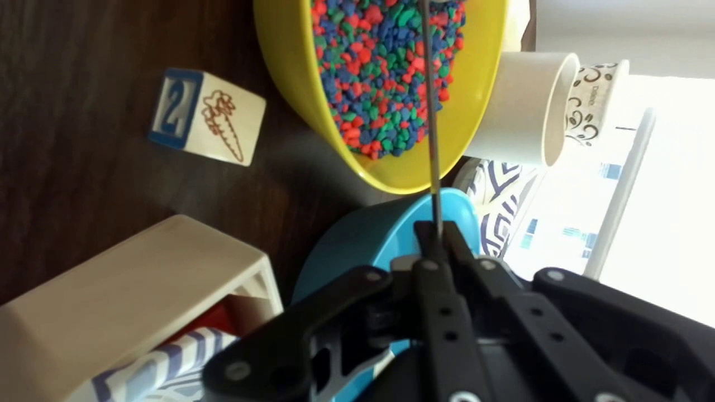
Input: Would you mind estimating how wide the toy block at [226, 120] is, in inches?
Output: 1.6 inches.
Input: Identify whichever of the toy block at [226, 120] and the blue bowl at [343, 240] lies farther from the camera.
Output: The blue bowl.
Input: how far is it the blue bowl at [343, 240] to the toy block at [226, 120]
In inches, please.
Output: 4.0 inches.
